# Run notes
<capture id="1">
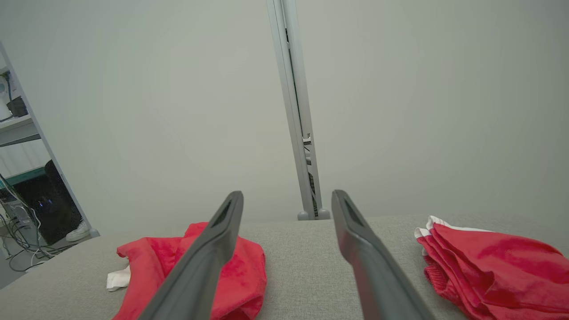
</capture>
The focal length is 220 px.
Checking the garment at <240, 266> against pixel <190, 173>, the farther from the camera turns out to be pixel <190, 173>.
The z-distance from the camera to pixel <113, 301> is 312mm.
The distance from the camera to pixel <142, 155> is 768mm.
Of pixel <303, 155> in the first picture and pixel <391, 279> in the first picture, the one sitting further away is pixel <303, 155> in the first picture.
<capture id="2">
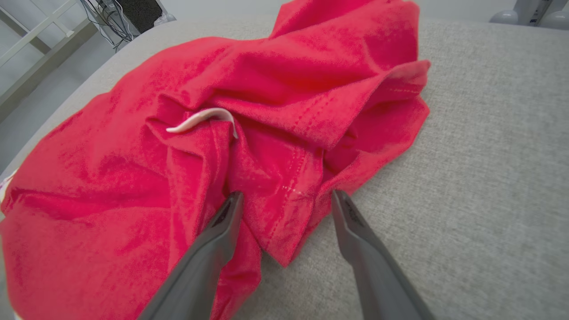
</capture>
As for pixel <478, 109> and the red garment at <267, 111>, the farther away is pixel <478, 109>.
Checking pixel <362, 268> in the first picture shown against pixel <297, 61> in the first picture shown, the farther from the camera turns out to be pixel <297, 61> in the first picture shown.
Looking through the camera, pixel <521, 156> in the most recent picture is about 105mm away.
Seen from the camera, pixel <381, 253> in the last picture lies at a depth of 69mm.
